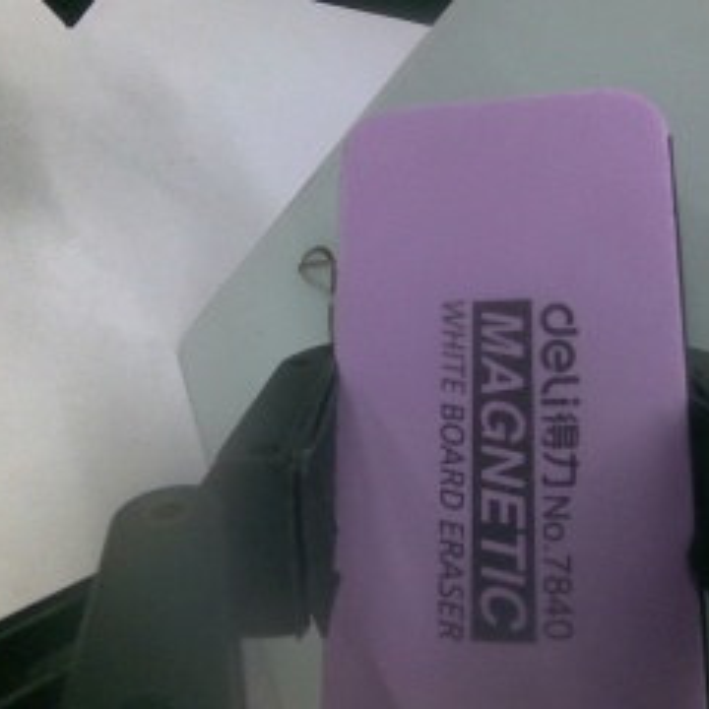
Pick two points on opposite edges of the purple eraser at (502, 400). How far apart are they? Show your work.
True size ≈ 4.3 cm
Edges: (341, 400), (686, 400)
Apparent size = 686 − 341 = 345 px
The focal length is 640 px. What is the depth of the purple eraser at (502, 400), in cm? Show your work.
Depth = focal length × true size ÷ apparent size = 640 × 4.3 ÷ 345 = 8.0 cm
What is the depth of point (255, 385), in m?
0.180
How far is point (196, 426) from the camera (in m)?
0.195
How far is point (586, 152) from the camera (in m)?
0.083
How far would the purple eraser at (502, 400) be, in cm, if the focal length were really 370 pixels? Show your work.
Depth = focal length × true size ÷ apparent size = 370 × 4.3 ÷ 345 = 4.6 cm
